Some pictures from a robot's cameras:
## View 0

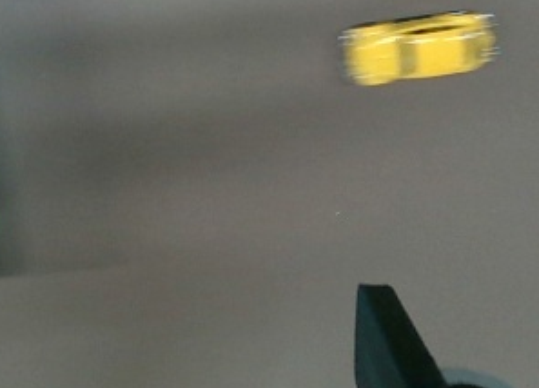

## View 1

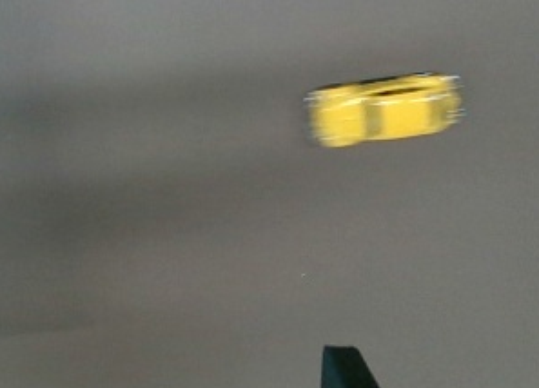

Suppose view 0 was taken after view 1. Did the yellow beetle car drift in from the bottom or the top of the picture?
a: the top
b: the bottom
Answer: b: the bottom
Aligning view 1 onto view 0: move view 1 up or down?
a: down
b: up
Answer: b: up
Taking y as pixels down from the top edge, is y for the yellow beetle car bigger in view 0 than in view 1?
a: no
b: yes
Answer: a: no
